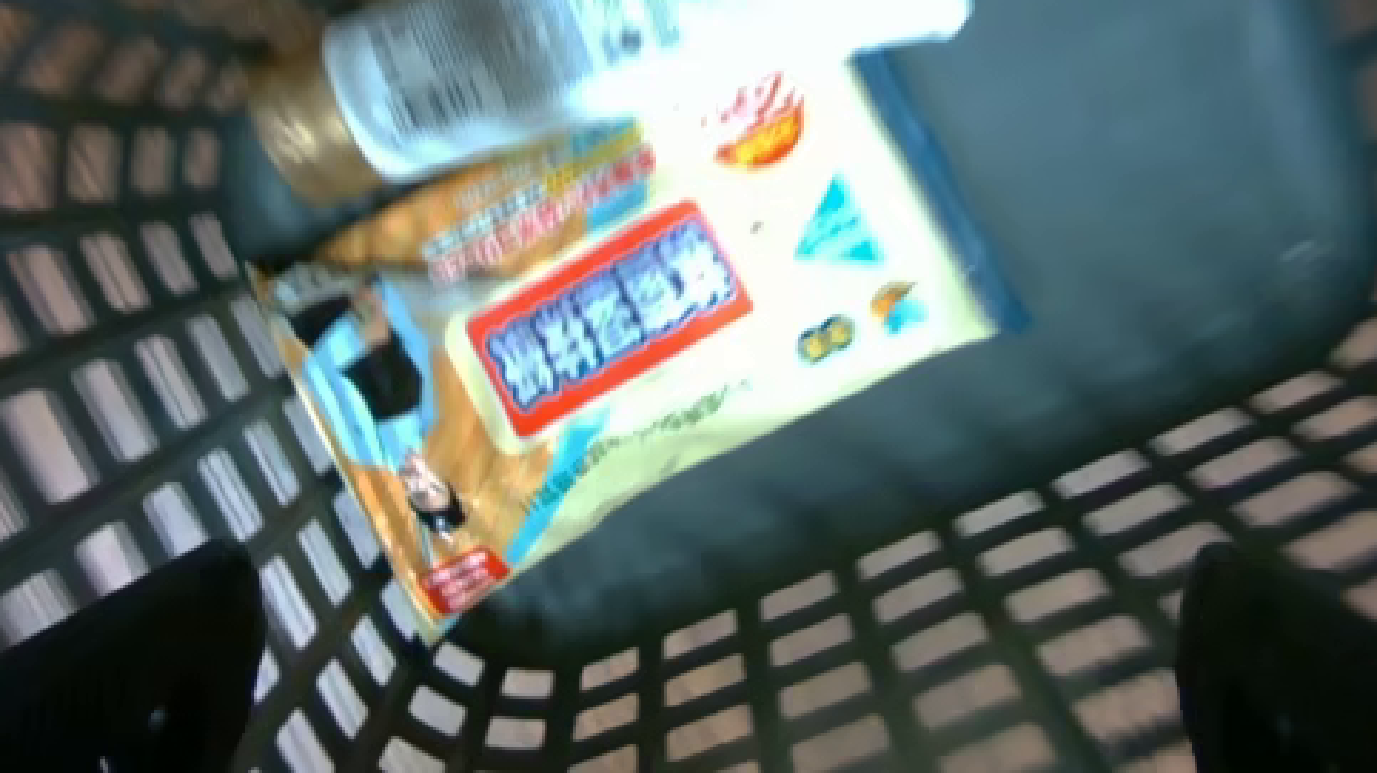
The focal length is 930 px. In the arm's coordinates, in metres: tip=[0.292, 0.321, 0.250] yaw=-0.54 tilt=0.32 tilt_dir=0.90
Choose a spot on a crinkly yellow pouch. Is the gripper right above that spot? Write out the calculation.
Crinkly yellow pouch: at (640, 289)
Going straight down, the gripper lands at: (675, 292)
Gap right in the image ≈ -0.011 m
Gap up in the image ≈ 0.001 m
Image right, in the arm's axes = (cos(yaw), sin(yaw)) = (cos(-0.54), sin(-0.54)) = (0.858, -0.514)
Image up, in the arm's axes = (-sin(yaw), cos(yaw)) = (0.514, 0.858)
Move = gap right · image right + gap up · image up = -0.011 · (0.858, -0.514) + 0.001 · (0.514, 0.858) = (-0.009, 0.007) m
Goal = tip + move = (0.292, 0.321) + (-0.009, 0.007) = (0.283, 0.328) m
Length of the move = √((-0.009)² + 0.007²) = 0.011 m
Lined up (within 0.02 m)? 0.011 < 0.02, so yes
